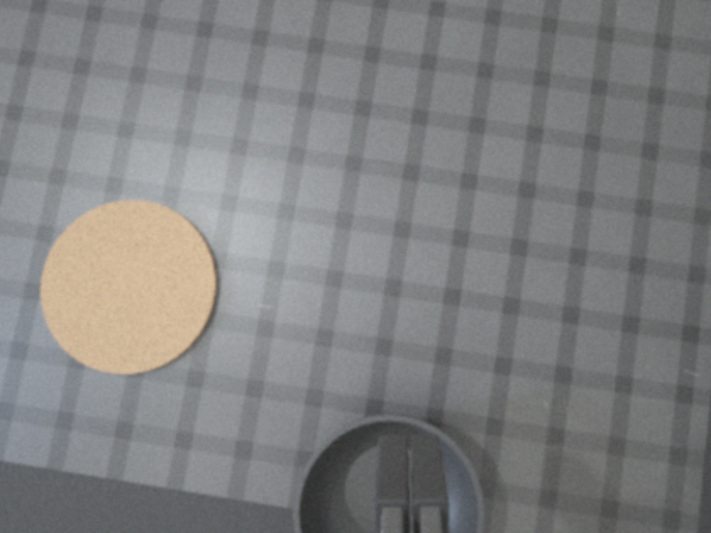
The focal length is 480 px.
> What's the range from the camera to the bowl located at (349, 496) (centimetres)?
Around 26.8cm.
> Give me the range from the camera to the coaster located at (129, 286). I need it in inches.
Around 11.6in.
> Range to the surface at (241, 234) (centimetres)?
Around 29.5cm.
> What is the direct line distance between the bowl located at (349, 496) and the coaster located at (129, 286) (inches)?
Around 6.9in.
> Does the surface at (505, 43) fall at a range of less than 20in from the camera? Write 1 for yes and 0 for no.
1
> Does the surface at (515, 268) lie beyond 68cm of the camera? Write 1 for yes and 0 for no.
0
